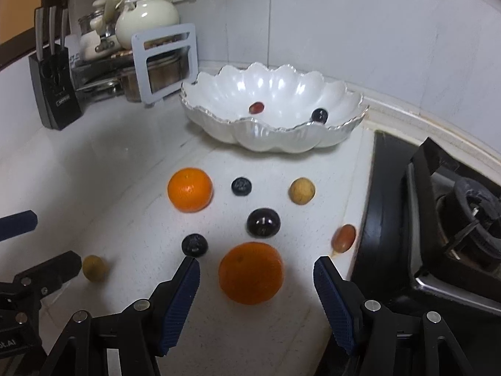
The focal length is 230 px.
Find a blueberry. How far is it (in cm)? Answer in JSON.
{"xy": [194, 245], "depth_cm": 18.2}
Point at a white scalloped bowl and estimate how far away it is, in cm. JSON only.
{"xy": [217, 102], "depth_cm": 36.7}
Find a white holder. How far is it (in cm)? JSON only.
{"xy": [186, 29], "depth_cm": 39.9}
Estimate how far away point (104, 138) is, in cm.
34.2
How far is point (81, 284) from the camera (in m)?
0.155
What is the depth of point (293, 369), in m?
0.123
